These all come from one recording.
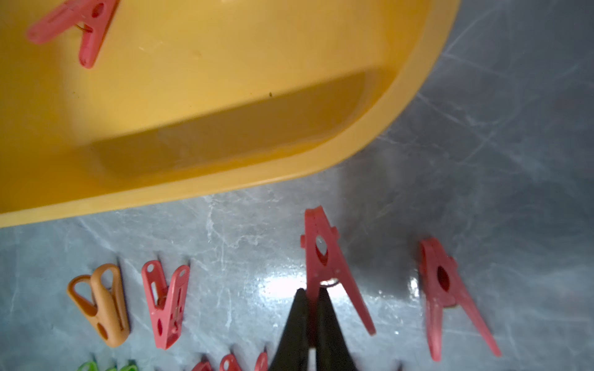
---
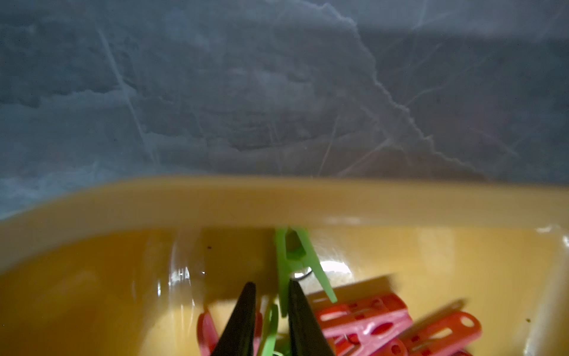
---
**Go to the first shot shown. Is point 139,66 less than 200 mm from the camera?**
yes

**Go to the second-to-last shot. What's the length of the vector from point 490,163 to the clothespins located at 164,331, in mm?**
About 215 mm apart.

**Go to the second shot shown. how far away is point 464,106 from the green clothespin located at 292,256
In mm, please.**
It comes to 108 mm.

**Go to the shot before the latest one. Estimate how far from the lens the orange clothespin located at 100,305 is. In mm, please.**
150 mm from the camera.

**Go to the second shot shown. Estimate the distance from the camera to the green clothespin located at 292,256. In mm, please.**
It's roughly 93 mm from the lens.

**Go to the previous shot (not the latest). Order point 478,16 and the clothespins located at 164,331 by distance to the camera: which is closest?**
Closer: point 478,16

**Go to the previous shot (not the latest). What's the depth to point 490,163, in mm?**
I'd estimate 101 mm.

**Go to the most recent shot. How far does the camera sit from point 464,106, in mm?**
The depth is 97 mm.

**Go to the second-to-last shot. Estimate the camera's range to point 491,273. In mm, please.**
I'd estimate 103 mm.

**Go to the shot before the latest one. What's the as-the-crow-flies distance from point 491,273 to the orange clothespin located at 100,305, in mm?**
Looks like 249 mm.

